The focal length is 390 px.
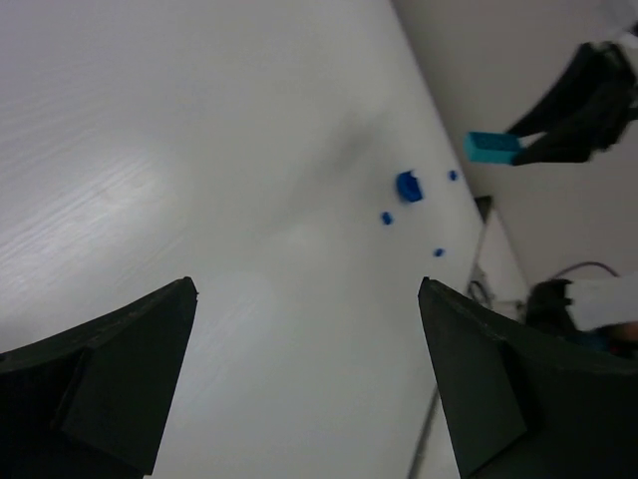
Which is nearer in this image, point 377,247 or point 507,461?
point 507,461

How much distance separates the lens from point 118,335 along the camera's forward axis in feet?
0.312

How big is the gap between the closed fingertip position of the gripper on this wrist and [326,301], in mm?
275

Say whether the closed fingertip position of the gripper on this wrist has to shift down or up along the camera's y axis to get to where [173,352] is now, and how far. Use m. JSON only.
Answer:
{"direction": "down", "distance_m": 0.019}

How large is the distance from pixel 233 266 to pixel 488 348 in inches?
10.75

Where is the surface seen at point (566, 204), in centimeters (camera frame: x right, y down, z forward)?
(51.2, -7.5, 81.3)

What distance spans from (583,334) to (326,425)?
0.419 m

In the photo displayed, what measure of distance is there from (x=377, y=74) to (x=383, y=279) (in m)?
0.313

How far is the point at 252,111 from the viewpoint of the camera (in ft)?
1.252

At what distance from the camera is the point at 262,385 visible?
0.339 meters

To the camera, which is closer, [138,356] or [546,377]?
[546,377]

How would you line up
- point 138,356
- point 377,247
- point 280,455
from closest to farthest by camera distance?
point 138,356 → point 280,455 → point 377,247

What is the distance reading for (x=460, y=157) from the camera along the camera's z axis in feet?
2.771

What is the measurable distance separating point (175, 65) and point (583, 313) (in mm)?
615

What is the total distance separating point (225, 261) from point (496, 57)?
2.122 feet

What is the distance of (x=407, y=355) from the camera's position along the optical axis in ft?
1.727

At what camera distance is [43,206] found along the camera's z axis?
237 mm

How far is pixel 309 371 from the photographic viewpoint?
384mm

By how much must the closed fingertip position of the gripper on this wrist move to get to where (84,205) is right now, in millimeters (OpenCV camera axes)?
(-150, -41, 105)

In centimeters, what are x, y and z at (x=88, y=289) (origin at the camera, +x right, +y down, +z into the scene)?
(-15.0, 3.2, 24.8)

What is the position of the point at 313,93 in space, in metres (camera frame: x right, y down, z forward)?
(-0.011, -0.173, 0.460)

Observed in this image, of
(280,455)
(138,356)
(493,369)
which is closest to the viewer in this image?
(493,369)

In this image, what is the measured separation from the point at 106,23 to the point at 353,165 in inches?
11.85

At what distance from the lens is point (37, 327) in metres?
0.225

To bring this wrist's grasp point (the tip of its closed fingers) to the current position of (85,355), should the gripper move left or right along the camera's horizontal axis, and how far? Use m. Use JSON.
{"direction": "left", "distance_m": 0.044}

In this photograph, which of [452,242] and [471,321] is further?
[452,242]

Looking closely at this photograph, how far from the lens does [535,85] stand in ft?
2.305
